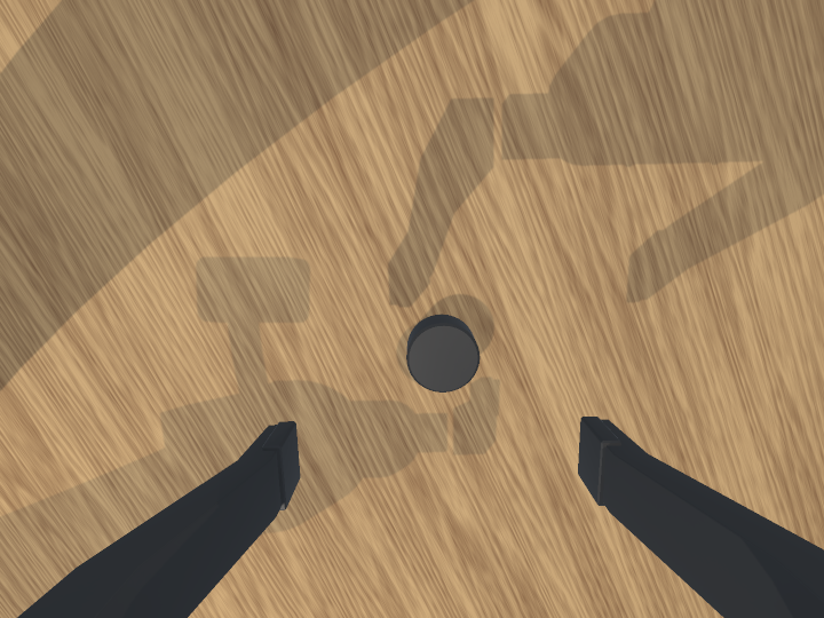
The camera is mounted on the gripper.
<question>Align with the surface at 378,203: left or right?</question>
<answer>left</answer>
<question>Align with the surface at 642,599: left or right?</question>
<answer>right</answer>
<question>Align with the surface at 357,107: left or right?</question>
<answer>left</answer>
<question>What lateral offset separates the cylinder at 442,354 from the gripper's fingertips?</question>
<answer>0.5 cm right</answer>
<question>Along the approach direction, how far must the gripper still advance to reach the cylinder at 442,354?</question>
<answer>6.4 cm</answer>
<question>tcp to the surface at 642,599 along the approach axis, how far</question>
<answer>9.0 cm</answer>
